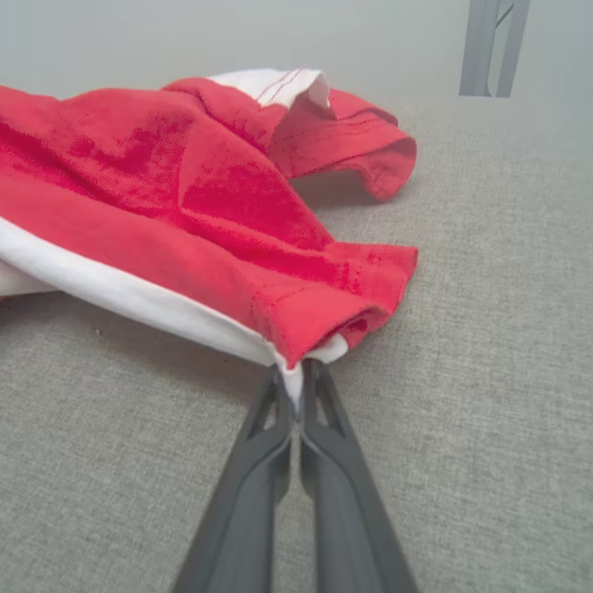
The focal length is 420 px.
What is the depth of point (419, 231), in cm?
19.0
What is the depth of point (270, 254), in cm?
15.6
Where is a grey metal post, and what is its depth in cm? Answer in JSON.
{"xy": [484, 44], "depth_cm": 53.3}
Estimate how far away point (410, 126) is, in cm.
27.4
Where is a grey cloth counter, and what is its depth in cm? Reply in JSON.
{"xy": [556, 380], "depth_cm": 13.2}
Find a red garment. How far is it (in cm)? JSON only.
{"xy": [153, 182], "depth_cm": 16.9}
